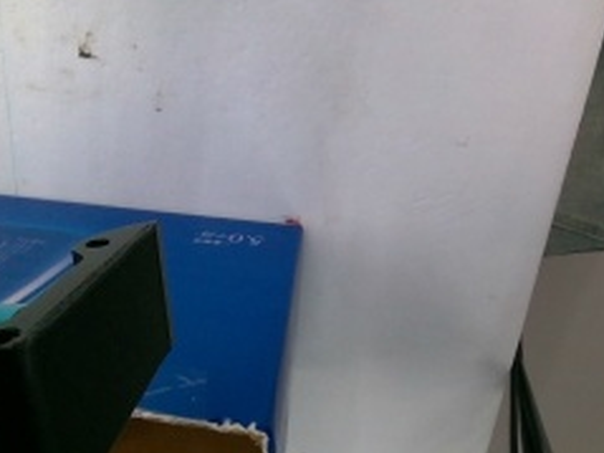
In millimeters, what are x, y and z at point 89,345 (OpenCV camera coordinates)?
(-29, 17, 79)

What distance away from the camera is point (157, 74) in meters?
0.29

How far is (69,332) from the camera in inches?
2.94

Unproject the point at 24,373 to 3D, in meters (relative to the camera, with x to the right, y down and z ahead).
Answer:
(-0.032, 0.017, 0.067)

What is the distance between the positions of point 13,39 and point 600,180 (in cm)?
39.3

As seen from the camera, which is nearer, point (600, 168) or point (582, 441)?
point (600, 168)

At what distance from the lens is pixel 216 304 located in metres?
0.23

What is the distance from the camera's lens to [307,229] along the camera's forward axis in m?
0.32

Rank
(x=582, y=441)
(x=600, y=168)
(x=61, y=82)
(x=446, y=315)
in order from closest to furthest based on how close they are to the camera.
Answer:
(x=61, y=82) < (x=446, y=315) < (x=600, y=168) < (x=582, y=441)

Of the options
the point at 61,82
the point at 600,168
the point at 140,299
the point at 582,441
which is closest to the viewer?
the point at 140,299

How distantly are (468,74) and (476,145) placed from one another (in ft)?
0.12

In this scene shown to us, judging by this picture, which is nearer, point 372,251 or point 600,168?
point 372,251

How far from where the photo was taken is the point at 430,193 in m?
0.30

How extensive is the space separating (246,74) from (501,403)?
28.7cm

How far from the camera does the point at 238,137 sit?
0.30 metres

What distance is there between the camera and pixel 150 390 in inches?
6.83

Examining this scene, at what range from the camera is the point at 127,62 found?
0.29 metres

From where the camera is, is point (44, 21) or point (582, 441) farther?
point (582, 441)

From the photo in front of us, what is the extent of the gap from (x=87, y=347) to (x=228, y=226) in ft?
0.74

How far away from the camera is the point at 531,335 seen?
3.882 feet

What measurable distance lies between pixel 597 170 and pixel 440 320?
0.18m

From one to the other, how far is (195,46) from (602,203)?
0.32 m

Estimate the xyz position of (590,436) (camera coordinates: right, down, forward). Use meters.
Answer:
(0.720, 0.526, 1.292)
